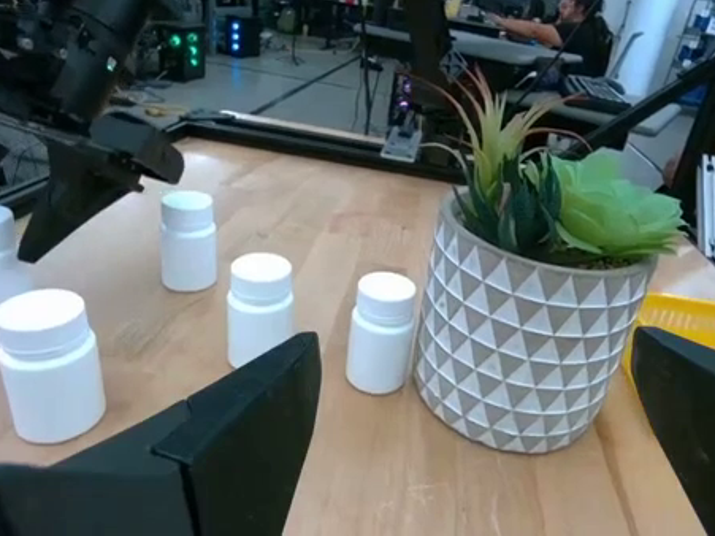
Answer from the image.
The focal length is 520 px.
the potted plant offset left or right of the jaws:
right: 5.3cm
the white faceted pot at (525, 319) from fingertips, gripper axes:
right: 4.1cm / down: 6.5cm / forward: 14.1cm
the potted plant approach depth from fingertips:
14.8cm
